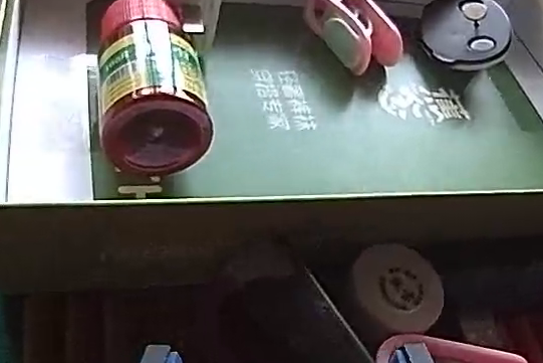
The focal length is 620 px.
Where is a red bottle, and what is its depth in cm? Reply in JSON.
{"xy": [150, 81], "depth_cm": 16.1}
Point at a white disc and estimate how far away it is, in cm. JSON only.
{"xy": [396, 296], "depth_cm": 15.6}
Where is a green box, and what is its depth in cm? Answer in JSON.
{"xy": [183, 226], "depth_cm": 14.1}
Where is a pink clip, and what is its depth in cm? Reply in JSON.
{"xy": [484, 360], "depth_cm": 15.3}
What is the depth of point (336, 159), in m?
0.21
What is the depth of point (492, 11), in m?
0.26
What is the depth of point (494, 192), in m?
0.16
